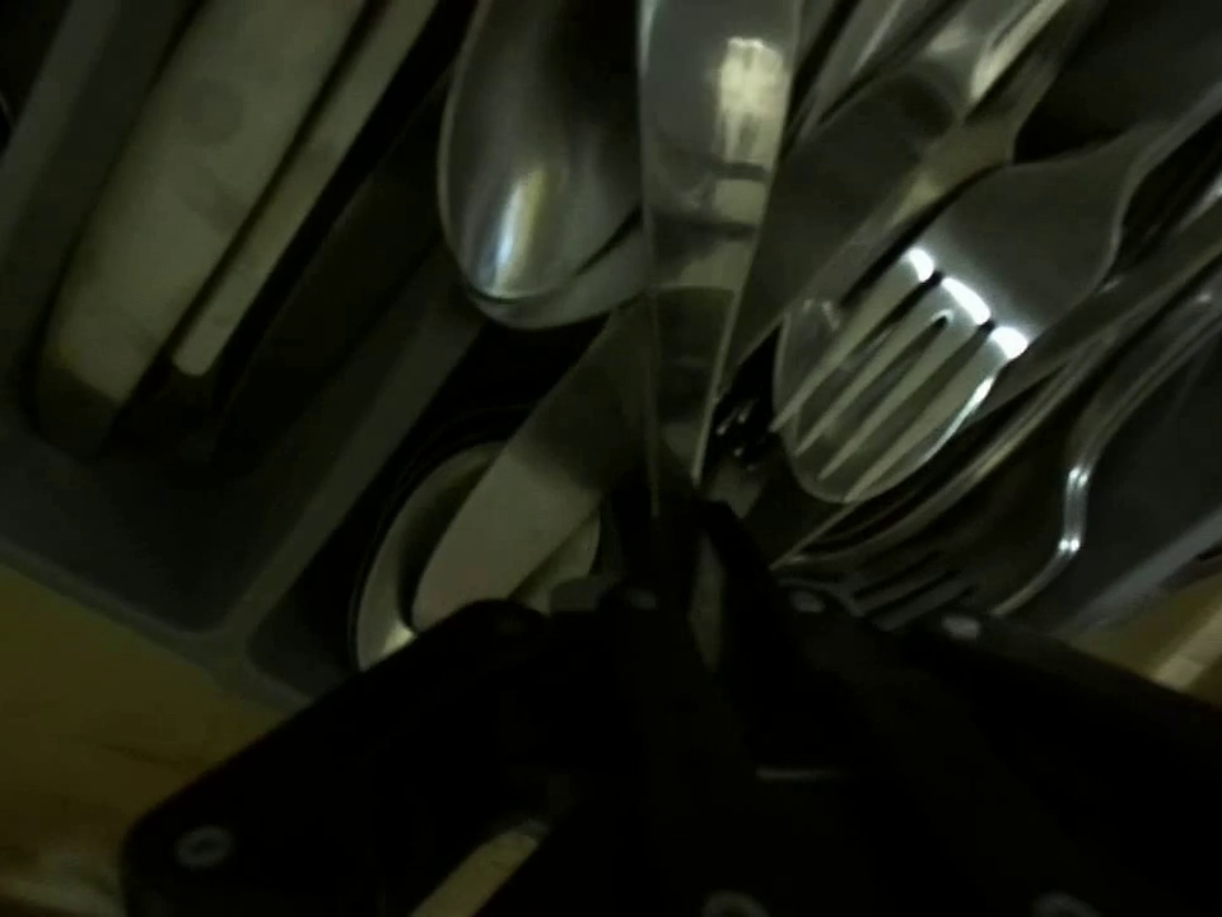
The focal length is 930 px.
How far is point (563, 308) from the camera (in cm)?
14.8
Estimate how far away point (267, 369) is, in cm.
18.0
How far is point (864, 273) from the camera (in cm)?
15.4
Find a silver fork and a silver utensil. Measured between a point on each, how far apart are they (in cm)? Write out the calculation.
Silver fork: pixel (914, 361), depth ≈ 15.6 cm
Silver utensil: pixel (717, 42), depth ≈ 12.3 cm
Gap in the image plane ≈ 5.6 cm
Depth gap = 15.6 - 12.3 = 3.3 cm
Total distance = sqrt(gap in the image plane^2 + depth gap^2) = sqrt(5.6^2 + 3.3^2) = 6.5 cm
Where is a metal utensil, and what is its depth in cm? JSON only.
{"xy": [535, 148], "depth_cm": 13.5}
